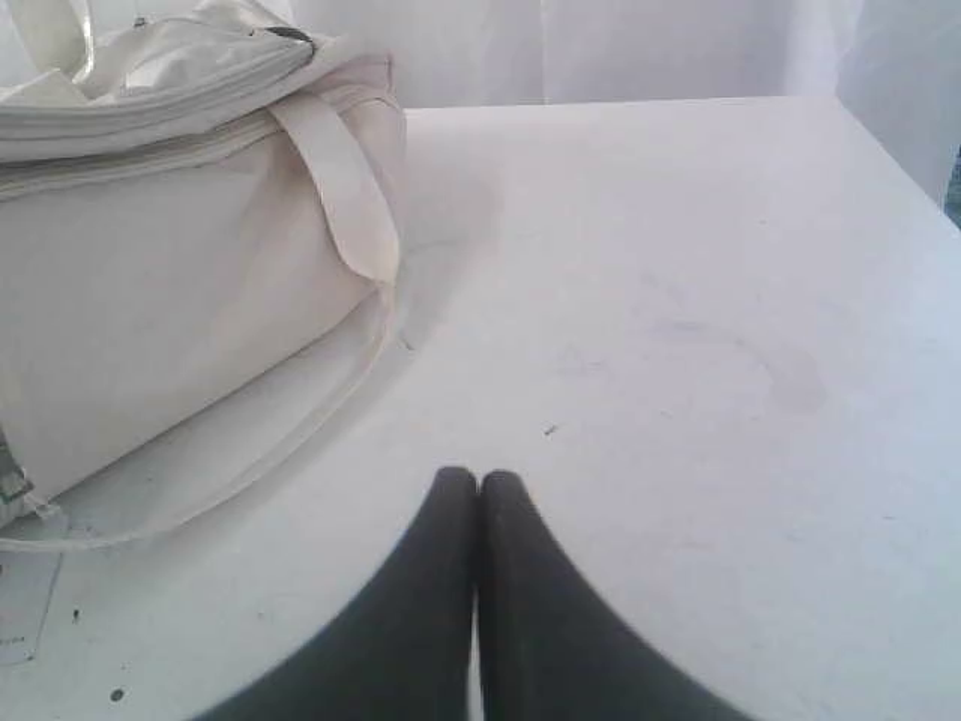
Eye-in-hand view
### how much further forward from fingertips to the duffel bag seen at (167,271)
22.9 centimetres

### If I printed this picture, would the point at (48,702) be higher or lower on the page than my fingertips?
lower

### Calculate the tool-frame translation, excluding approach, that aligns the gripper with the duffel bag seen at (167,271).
13.9 centimetres to the left, 2.2 centimetres down

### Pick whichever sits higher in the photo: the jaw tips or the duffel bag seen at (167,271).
the duffel bag seen at (167,271)

